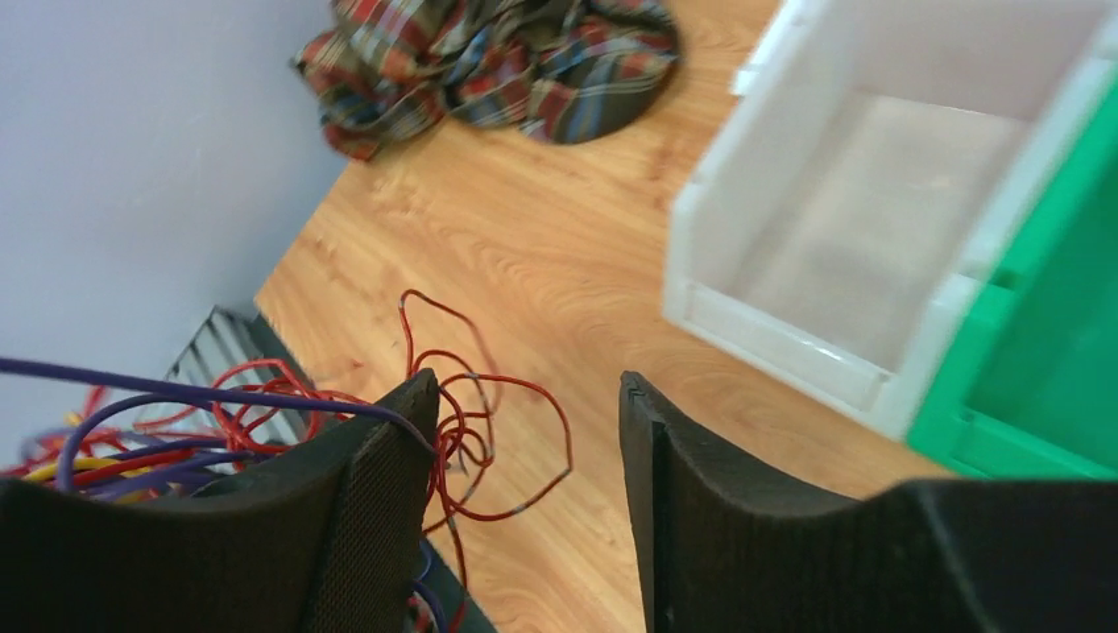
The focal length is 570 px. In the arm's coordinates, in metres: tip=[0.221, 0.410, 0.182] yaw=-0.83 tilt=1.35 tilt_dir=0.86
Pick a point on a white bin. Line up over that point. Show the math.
White bin: at (898, 135)
Where the gripper would land: (708, 483)
Error right in the picture ~ 0.122 m
Error up in the picture ~ 0.166 m
Picture right, in the arm's axes = (cos(yaw), sin(yaw)) = (cos(-0.83), sin(-0.83)) = (0.675, -0.738)
Picture up, in the arm's axes = (-sin(yaw), cos(yaw)) = (0.738, 0.675)
Move = error right * picture right + error up * picture up = 0.122 * (0.675, -0.738) + 0.166 * (0.738, 0.675) = (0.205, 0.022) m
Goal = tip + move = (0.221, 0.410) + (0.205, 0.022) = (0.426, 0.432) m
Distance to move = sqrt(0.205**2 + 0.022**2) = 0.206 m
Lined up before moving (within 0.02 m)? 0.206 >= 0.02, so no
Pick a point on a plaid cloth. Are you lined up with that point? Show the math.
Plaid cloth: at (545, 65)
Where the gripper would land: (708, 483)
Error right in the picture ~ -0.076 m
Error up in the picture ~ 0.301 m
Picture right, in the arm's axes = (cos(yaw), sin(yaw)) = (cos(-0.83), sin(-0.83)) = (0.675, -0.738)
Picture up, in the arm's axes = (-sin(yaw), cos(yaw)) = (0.738, 0.675)
Move = error right * picture right + error up * picture up = -0.076 * (0.675, -0.738) + 0.301 * (0.738, 0.675) = (0.171, 0.259) m
Goal = tip + move = (0.221, 0.410) + (0.171, 0.259) = (0.392, 0.669) m
Distance to move = sqrt(0.171**2 + 0.259**2) = 0.310 m
Lined up (within 0.02 m)? 0.310 >= 0.02, so no
